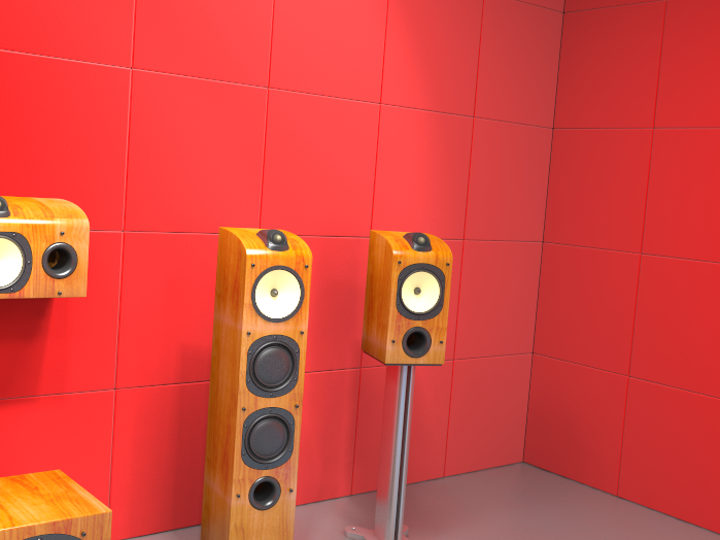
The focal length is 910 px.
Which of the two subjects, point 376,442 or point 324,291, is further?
point 376,442

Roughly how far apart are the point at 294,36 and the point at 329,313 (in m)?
1.00

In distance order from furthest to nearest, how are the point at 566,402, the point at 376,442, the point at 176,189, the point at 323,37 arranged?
the point at 566,402, the point at 376,442, the point at 323,37, the point at 176,189

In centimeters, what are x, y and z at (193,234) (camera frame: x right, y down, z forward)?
(-55, -12, 297)

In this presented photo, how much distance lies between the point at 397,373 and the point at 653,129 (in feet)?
5.04

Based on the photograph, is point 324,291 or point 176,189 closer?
point 176,189

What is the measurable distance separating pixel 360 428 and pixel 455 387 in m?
0.52

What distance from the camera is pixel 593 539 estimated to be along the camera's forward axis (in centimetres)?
329

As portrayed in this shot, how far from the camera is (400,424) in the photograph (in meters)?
2.96

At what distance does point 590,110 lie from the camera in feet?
12.7

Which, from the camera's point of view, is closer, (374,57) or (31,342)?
(31,342)

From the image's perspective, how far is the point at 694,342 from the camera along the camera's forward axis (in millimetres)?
3521

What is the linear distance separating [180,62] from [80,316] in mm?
855

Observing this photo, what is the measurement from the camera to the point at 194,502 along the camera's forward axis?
3.09 m

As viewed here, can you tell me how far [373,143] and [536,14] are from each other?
104 centimetres

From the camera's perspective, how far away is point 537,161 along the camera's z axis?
3993mm

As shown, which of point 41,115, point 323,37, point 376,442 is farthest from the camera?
point 376,442

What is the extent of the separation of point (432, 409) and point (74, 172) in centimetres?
179

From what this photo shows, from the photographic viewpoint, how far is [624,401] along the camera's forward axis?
376 cm

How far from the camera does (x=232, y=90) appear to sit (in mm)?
2995

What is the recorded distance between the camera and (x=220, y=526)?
2637 mm

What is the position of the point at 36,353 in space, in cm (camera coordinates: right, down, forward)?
(-96, 25, 268)

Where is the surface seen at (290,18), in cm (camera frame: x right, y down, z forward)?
(-24, -86, 311)
